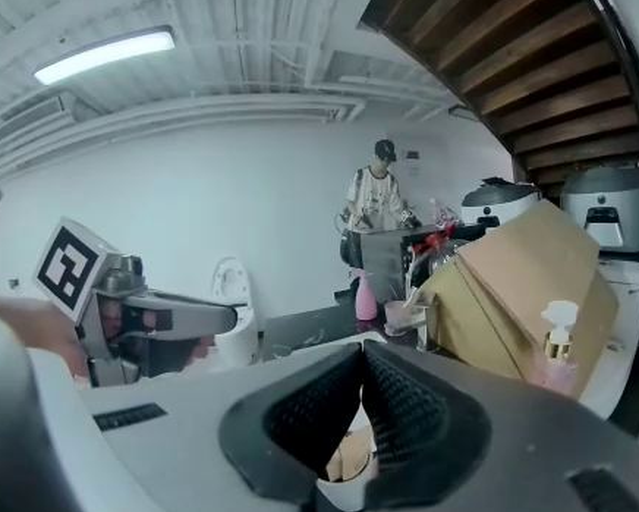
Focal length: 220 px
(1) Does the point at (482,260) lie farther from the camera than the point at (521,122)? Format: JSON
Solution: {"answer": false}
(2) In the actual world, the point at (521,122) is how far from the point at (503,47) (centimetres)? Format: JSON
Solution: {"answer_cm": 72.7}
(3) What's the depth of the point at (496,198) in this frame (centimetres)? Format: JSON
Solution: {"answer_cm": 110.5}
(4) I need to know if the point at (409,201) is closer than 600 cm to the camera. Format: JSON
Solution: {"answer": true}
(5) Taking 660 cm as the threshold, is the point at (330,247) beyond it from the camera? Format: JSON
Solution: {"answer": false}
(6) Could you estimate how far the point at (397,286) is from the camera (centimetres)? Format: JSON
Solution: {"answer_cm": 102.4}
